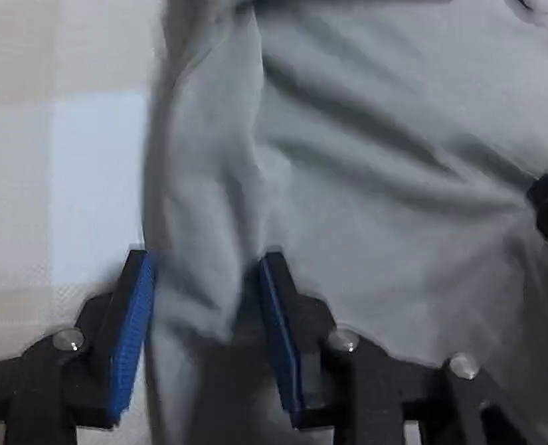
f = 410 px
What's the depth of the checked bench at column 1, row 152 in this frame?
A: 0.272 meters B: 0.141 meters
Answer: B: 0.141 meters
Guess how far the point at column 258, row 155 is from the lens.
A: 0.155 meters B: 0.329 meters
Answer: A: 0.155 meters
Depth ordering question: the point at column 222, row 384 in front of the point at column 410, row 96 relative to the camera?
A: Yes B: No
Answer: A: Yes
Give me the range from the camera to the point at column 204, row 40.
A: 0.238 meters B: 0.156 meters
Answer: B: 0.156 meters
